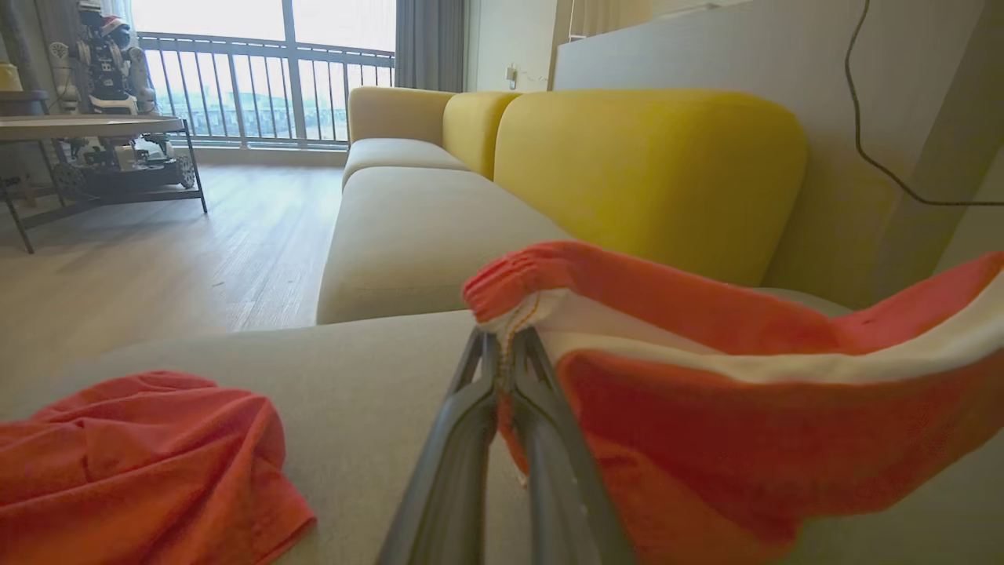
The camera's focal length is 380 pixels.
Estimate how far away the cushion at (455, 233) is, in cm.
88.0
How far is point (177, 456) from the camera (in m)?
0.20
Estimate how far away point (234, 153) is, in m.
3.29
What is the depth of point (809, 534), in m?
0.24
